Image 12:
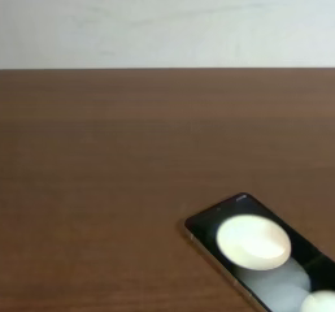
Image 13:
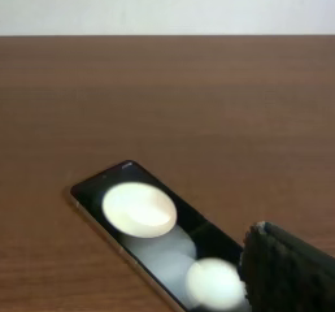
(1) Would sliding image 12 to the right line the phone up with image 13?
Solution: no
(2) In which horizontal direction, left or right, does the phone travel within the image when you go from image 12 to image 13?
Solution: left
